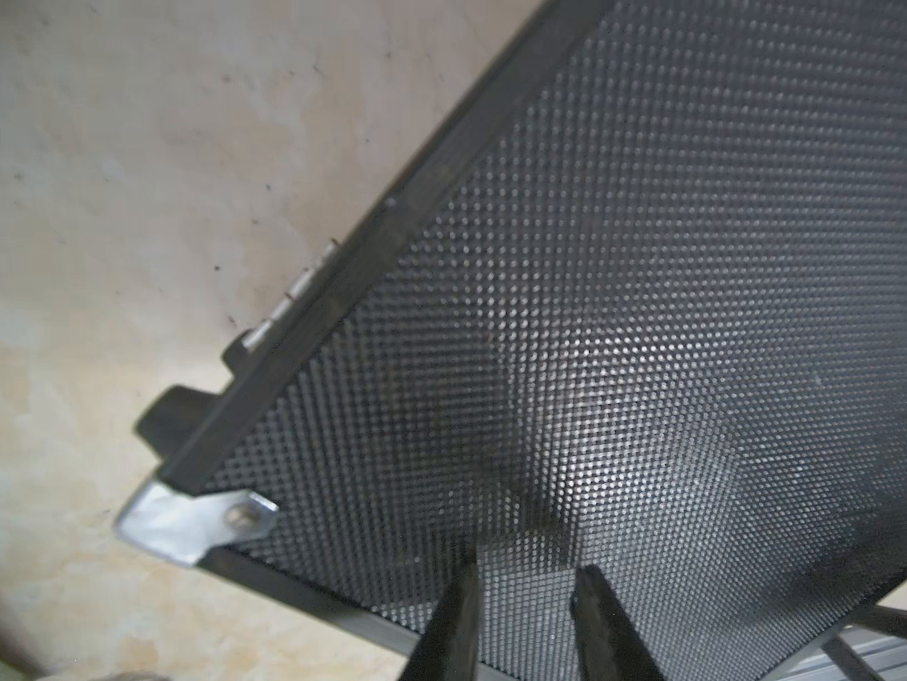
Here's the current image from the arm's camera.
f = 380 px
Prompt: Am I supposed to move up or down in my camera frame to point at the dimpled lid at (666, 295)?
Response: up

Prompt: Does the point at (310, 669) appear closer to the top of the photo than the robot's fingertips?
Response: no

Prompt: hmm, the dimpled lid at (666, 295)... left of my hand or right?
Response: right

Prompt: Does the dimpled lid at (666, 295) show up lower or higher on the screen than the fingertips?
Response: higher

